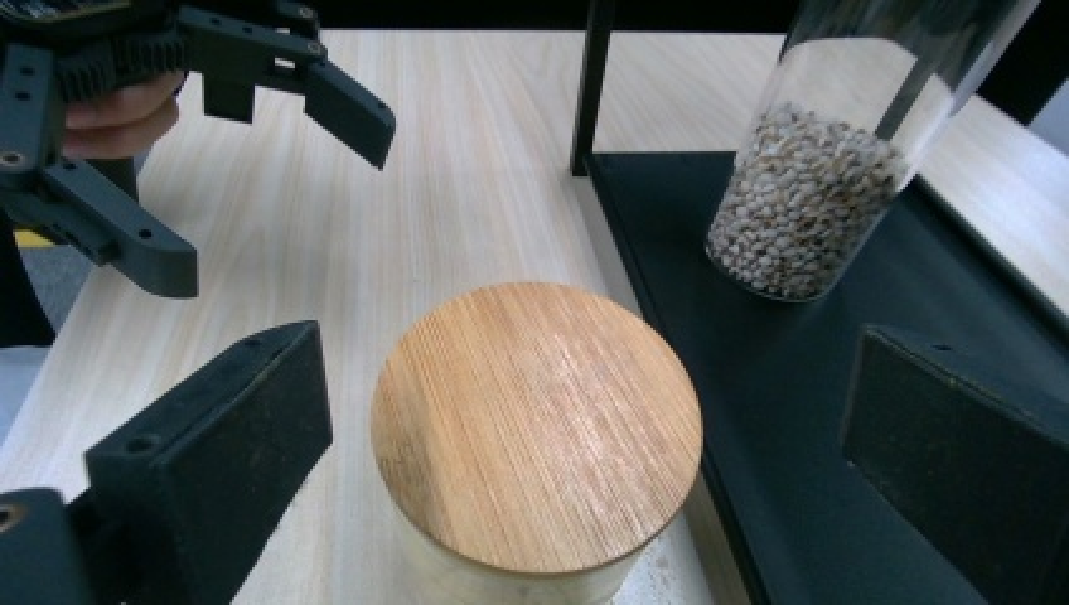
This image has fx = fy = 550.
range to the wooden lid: 5.9 inches.
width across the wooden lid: 3.5 inches.
